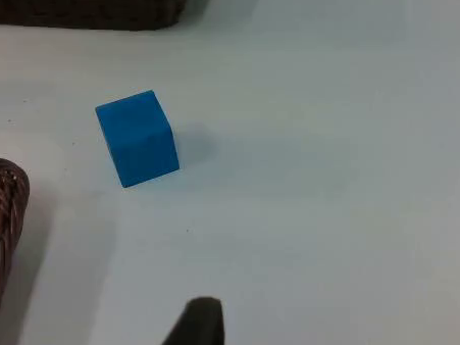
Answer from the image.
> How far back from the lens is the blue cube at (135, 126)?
~48.0 cm
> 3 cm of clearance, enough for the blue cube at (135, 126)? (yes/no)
no
